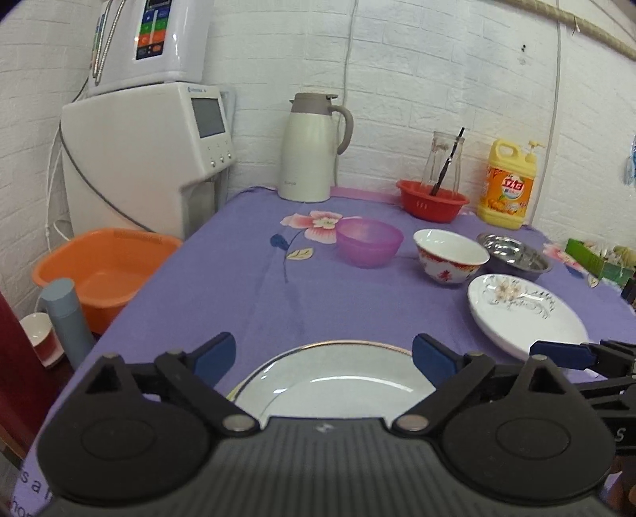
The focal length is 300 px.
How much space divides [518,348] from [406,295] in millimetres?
159

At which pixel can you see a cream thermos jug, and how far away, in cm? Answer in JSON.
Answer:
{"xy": [312, 147], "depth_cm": 62.6}

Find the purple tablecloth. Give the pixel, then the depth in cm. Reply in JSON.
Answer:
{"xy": [254, 286], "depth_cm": 34.1}

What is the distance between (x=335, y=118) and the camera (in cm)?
70.7

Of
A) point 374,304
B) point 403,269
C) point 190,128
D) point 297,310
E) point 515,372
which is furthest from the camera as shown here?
point 190,128

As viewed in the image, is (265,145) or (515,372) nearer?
(515,372)

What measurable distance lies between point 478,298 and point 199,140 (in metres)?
0.583

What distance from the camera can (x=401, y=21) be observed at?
0.575m

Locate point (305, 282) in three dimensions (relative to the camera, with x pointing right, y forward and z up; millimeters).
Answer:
(-28, 364, -22)

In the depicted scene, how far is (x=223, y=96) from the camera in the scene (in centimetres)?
66.8

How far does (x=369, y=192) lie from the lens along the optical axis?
0.792 meters

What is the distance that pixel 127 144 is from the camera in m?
0.507

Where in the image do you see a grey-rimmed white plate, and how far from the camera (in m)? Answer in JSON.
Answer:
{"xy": [334, 382], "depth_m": 0.214}

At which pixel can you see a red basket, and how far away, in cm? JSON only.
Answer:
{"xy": [431, 203], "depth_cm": 62.4}

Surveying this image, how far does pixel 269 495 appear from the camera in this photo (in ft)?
0.127

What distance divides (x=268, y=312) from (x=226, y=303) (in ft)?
0.157

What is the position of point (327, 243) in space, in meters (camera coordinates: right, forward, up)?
(-0.001, 0.474, 0.034)

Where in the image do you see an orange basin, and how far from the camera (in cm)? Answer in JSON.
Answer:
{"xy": [103, 271], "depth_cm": 58.8}

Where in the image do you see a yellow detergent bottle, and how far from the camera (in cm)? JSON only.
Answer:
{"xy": [507, 185], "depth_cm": 66.7}

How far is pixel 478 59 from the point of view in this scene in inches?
23.89

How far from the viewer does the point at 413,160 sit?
2.500 ft

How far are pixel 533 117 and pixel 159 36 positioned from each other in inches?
40.48

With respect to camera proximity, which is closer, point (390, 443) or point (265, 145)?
point (390, 443)
